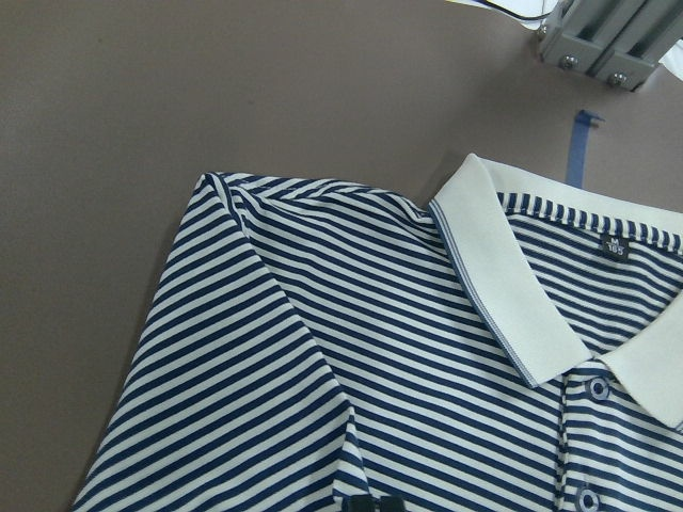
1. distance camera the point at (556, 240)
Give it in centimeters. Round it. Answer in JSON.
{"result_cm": 26}
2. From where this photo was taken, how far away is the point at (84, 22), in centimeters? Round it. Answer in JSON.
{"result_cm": 28}
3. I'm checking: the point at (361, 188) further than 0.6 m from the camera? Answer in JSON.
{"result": false}
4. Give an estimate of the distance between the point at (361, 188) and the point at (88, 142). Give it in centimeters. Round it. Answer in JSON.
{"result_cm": 14}
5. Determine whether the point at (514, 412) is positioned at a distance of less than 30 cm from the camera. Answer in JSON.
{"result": true}
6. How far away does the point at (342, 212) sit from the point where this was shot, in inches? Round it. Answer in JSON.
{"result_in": 10}
